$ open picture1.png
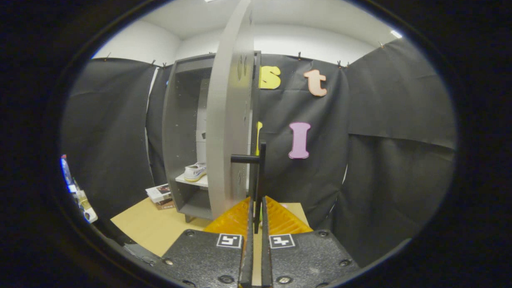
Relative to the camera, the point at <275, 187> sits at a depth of 46.7 centimetres.
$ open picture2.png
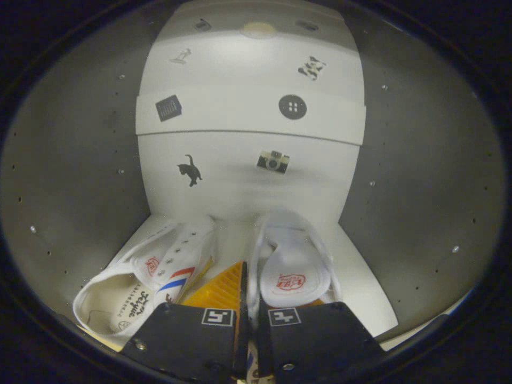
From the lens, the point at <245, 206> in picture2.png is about 26.0 centimetres away.
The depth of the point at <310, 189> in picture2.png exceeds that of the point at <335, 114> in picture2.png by 5.0 centimetres.
